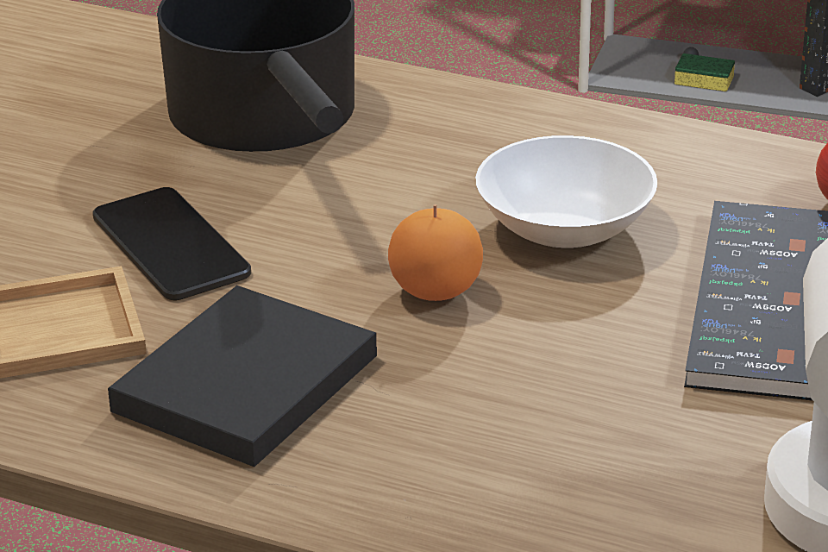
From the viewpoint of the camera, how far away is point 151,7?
3.79 m

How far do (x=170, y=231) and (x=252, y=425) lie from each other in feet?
0.96

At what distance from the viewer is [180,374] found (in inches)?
60.96

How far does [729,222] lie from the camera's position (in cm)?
172.7

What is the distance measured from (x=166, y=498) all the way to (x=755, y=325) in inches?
17.85

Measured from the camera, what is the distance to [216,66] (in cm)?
182.5

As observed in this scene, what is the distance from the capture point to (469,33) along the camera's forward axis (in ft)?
12.11

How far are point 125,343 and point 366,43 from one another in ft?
6.93

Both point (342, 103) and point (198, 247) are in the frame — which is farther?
point (342, 103)

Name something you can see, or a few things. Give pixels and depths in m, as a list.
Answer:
- box (243, 374): 1.547 m
- phone (172, 243): 1.724 m

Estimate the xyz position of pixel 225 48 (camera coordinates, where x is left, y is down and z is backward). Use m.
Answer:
(0.171, -0.206, -1.983)

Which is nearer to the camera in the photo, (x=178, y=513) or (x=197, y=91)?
(x=178, y=513)

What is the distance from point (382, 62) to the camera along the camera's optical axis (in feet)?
6.57

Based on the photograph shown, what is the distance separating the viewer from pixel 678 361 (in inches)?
62.70

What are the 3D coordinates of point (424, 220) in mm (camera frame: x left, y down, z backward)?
(-8, -42, -1638)

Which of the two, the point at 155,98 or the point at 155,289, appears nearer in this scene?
the point at 155,289

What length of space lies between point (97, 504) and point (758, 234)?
56.9 cm

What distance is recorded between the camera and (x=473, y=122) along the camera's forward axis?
1.90 meters
